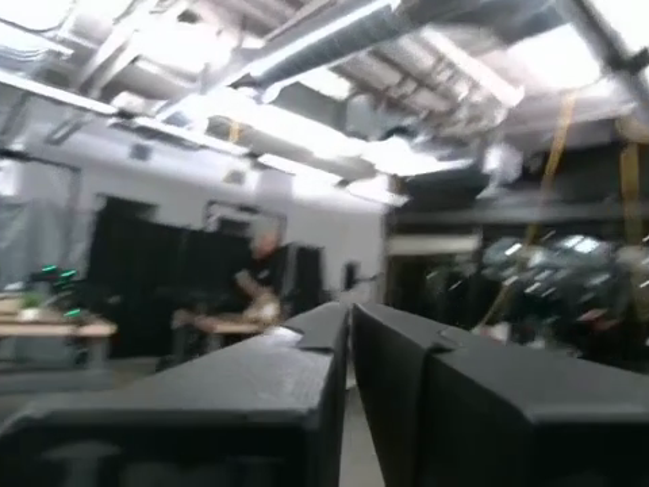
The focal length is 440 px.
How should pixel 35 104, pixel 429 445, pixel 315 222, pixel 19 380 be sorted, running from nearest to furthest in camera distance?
pixel 429 445 → pixel 19 380 → pixel 35 104 → pixel 315 222

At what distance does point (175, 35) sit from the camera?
3514 millimetres

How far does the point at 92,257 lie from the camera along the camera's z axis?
3947mm

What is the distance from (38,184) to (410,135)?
12.294 feet

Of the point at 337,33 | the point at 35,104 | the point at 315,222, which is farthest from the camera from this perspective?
the point at 315,222

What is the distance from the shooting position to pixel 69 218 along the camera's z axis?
12.277 feet

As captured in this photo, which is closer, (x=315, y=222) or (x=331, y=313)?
(x=331, y=313)

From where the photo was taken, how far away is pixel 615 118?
4252 mm

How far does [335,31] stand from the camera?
305.8cm

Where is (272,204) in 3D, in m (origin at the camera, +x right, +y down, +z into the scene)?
(-0.609, -0.445, 5.075)

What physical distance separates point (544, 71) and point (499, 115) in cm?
75.5

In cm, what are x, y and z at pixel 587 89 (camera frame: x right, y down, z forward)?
(238.9, -139.6, 404.8)

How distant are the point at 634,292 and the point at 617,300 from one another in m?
0.147

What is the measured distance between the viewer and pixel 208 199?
479.8 centimetres

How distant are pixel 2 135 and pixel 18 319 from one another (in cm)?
218.7

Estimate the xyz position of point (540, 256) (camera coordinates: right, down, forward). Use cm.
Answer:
(217.1, 13.1, 447.7)

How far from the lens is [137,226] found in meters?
4.155

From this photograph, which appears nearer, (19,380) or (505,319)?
(19,380)

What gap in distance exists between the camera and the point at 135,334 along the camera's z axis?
4016mm

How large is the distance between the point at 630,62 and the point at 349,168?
2.934m

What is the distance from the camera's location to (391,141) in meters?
4.911

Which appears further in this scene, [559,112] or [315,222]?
[315,222]

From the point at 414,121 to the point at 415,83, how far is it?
75.7 centimetres
